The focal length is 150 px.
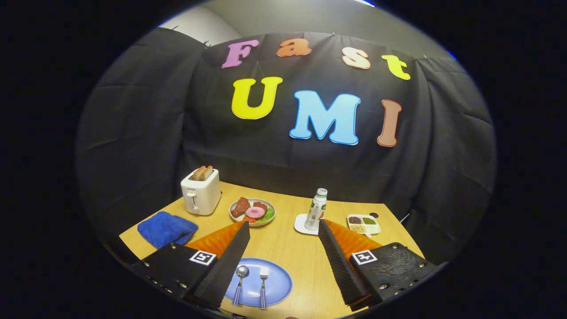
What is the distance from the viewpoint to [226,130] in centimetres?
77.9

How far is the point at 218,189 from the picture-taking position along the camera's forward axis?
25.97 inches

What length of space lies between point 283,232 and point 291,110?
0.63 m

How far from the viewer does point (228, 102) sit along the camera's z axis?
2.377 ft

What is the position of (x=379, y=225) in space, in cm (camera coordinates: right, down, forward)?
(42.8, 31.6, 51.6)

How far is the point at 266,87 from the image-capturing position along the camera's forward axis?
65.8cm

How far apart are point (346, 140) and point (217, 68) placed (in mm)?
961

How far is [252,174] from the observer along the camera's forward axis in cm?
83.1

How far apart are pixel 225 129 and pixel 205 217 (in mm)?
565

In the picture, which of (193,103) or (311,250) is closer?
(311,250)

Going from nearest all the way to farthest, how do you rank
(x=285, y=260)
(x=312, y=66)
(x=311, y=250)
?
1. (x=285, y=260)
2. (x=311, y=250)
3. (x=312, y=66)

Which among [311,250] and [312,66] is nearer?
[311,250]

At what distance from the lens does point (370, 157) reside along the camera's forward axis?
660 millimetres

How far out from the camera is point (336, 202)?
76.2 cm

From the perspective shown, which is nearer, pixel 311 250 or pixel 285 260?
pixel 285 260

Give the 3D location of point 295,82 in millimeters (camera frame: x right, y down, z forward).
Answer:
(44, -483, 625)

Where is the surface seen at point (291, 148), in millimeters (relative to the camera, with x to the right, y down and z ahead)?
(23, -101, 733)

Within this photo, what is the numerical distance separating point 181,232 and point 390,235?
0.79 metres

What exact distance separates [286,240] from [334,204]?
0.39 meters

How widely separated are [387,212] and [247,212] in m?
0.73

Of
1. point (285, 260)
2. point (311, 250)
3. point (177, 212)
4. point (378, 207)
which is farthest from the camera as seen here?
point (378, 207)

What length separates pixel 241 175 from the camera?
85.2cm

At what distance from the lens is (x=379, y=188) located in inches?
27.39
